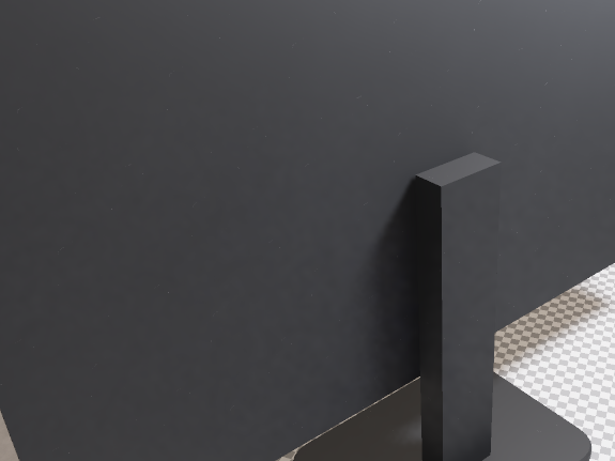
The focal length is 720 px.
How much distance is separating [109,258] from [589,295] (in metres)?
0.610

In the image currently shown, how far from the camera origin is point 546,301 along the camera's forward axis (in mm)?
622

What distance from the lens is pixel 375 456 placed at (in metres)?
0.620

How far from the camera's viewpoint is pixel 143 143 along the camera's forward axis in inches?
14.25

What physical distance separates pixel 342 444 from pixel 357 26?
38.0 cm

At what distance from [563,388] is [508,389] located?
56mm

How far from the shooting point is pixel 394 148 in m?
0.456

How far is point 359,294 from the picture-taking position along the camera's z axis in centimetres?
48.6

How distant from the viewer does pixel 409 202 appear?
0.481 meters

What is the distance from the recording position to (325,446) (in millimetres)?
637

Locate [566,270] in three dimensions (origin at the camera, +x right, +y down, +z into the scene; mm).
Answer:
(228, 35, 623)

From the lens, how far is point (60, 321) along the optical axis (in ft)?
1.219

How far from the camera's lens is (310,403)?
497 mm

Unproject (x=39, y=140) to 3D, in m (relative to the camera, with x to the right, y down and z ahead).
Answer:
(-0.120, -0.040, 0.334)

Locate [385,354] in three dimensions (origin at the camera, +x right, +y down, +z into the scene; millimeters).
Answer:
(57, 90, 523)

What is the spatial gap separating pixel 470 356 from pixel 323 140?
8.63 inches
